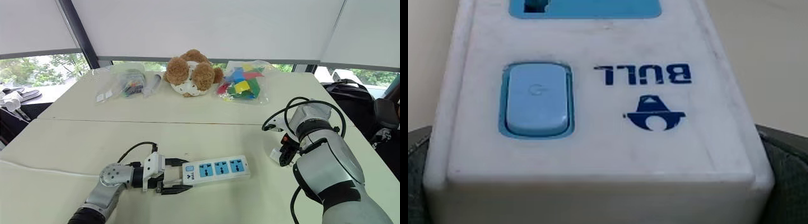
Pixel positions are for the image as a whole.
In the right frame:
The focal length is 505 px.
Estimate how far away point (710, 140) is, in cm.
8.1
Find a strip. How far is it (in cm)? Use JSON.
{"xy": [579, 24], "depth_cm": 10.4}
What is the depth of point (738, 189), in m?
0.077
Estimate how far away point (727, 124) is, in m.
0.083
